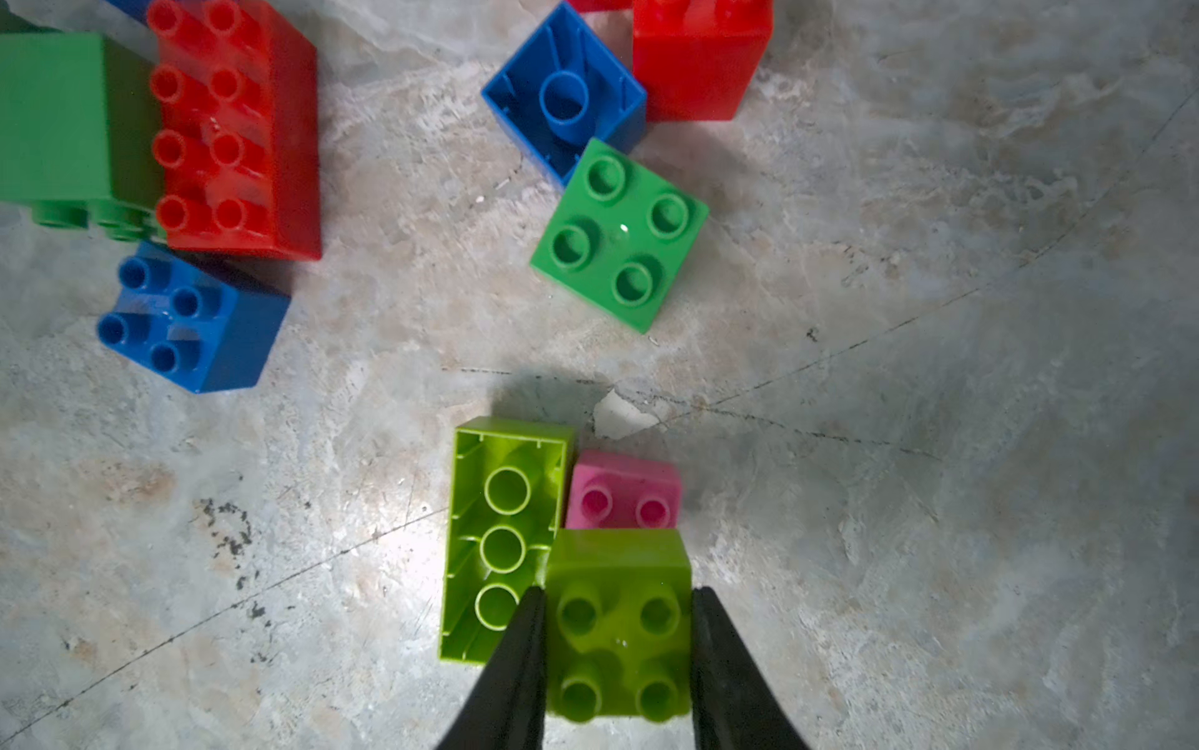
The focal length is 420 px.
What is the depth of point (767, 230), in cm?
13.6
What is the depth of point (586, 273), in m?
0.100
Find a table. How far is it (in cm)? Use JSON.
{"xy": [909, 325], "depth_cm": 13.7}
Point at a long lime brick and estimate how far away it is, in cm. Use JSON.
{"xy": [503, 539], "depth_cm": 12.6}
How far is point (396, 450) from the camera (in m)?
0.141
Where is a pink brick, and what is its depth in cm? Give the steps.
Position in the image: (623, 489)
Endpoints: (570, 488), (681, 504)
Size in pixels = sqrt((681 - 570)^2 + (504 - 488)^2) = 112 px
Real size ≈ 3.2 cm
Depth = focal length * real size / size in pixels = 420 * 3.2 / 112 = 12.0 cm
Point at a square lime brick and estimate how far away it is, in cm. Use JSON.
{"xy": [620, 649], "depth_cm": 8.7}
